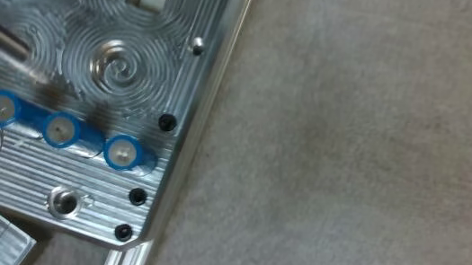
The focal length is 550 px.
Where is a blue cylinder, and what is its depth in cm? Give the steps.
Position in the image: (65, 132)
Edges: (68, 150), (78, 119)
Size in pixels = √((78 - 68)² + (150 - 119)²) = 33 px
Physical size ≈ 1.6 cm
Distance = focal length · physical size / size in pixels = 550 · 1.6 / 33 = 26.7 cm
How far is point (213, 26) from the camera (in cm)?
32.6
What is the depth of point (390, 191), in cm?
38.9
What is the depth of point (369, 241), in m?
0.386
